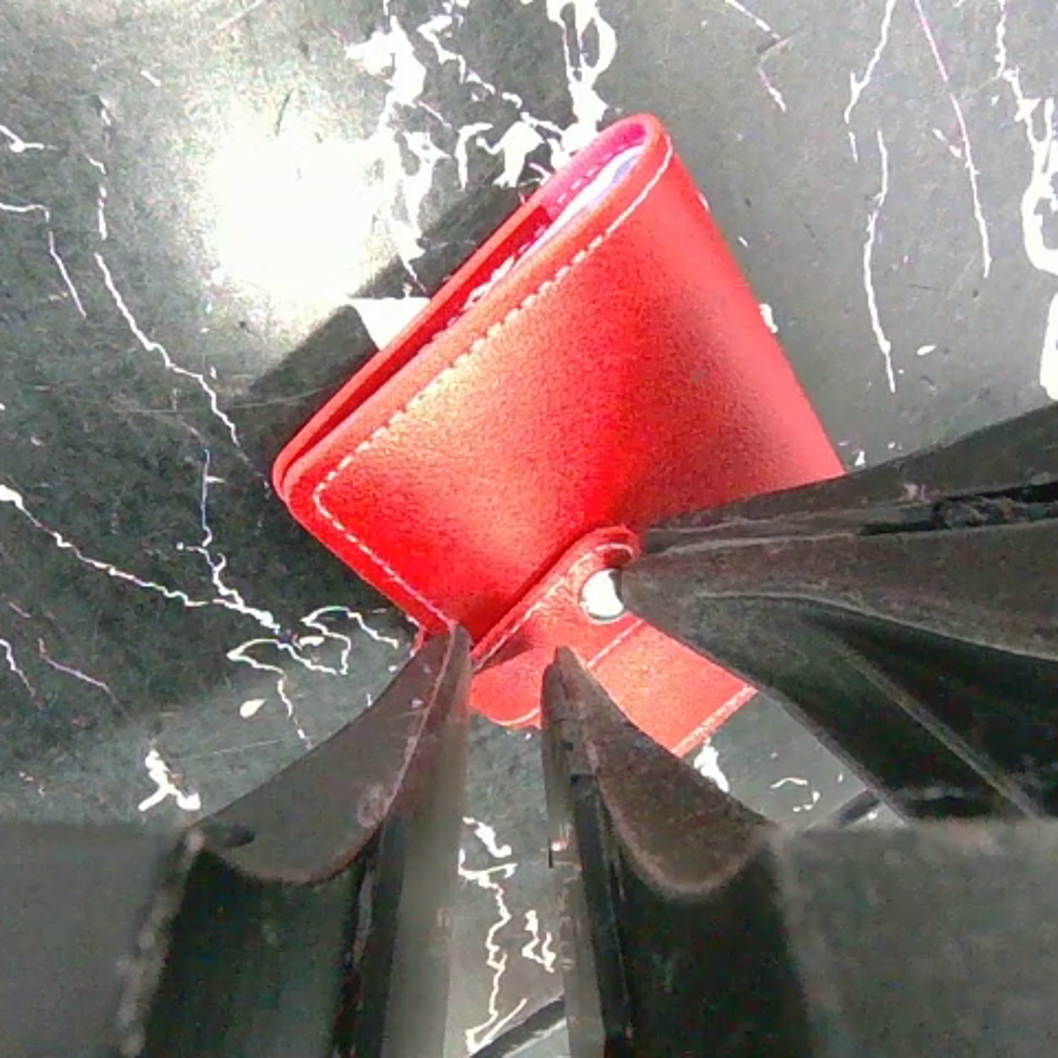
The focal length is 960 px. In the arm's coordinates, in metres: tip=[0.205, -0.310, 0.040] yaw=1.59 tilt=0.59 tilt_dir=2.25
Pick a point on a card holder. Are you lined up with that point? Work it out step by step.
Card holder: at (580, 406)
Spot straight below the gripper: (483, 633)
Offset right in the image ~ 0.016 m
Offset up in the image ~ 0.036 m
Image right, in the arm's axes = (cos(yaw), sin(yaw)) = (cos(1.59), sin(1.59)) = (-0.019, 1.000)
Image up, in the arm's axes = (-sin(yaw), cos(yaw)) = (-1.000, -0.019)
Move = offset right * image right + offset up * image up = 0.016 * (-0.019, 1.000) + 0.036 * (-1.000, -0.019) = (-0.036, 0.015) m
Goal = tip + move = (0.205, -0.310) + (-0.036, 0.015) = (0.169, -0.295) m
Distance to move = sqrt((-0.036)**2 + 0.015**2) = 0.039 m
Lined up (within 0.02 m)? 0.039 >= 0.02, so no
